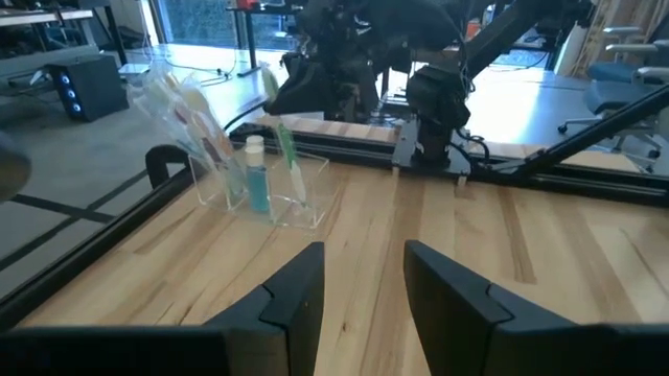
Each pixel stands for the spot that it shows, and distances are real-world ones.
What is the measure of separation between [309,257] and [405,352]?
0.826 feet

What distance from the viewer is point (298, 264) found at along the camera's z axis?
85 mm

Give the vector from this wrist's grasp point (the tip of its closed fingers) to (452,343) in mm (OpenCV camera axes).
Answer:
(15, 14, -36)

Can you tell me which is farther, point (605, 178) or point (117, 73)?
point (117, 73)

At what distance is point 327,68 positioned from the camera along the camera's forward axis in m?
0.349

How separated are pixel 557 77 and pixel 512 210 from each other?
15.310 ft

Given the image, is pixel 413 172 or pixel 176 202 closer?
pixel 176 202

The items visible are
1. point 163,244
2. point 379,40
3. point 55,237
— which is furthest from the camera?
point 55,237

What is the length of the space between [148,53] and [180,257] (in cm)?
498.9

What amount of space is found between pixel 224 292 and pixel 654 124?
2394 mm

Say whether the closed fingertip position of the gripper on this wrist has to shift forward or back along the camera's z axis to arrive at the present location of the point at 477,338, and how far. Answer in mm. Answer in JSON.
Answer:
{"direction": "back", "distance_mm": 47}

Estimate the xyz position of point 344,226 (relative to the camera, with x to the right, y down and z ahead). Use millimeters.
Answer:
(10, 46, 451)

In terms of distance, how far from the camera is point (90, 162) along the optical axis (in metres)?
2.334

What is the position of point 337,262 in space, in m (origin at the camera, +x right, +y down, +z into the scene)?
(0.000, 0.083, 0.393)

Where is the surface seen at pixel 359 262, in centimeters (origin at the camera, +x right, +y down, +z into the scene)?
(2.6, 8.3, 39.4)

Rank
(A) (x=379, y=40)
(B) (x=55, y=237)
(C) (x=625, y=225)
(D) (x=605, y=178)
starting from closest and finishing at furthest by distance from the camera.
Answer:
1. (A) (x=379, y=40)
2. (C) (x=625, y=225)
3. (D) (x=605, y=178)
4. (B) (x=55, y=237)

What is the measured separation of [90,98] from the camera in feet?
9.481

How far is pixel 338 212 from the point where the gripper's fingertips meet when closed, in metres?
0.367

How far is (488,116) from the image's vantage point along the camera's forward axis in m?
3.098

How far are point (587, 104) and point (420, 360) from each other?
241.5 centimetres

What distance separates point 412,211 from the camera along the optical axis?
48.0 centimetres

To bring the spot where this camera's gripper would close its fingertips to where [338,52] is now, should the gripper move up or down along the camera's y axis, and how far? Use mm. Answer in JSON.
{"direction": "up", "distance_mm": 160}

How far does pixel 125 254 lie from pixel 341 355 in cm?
28.5

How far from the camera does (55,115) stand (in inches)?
121.37

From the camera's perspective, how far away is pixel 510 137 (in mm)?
2714

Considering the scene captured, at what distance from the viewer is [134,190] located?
6.689 ft

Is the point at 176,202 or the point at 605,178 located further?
the point at 605,178
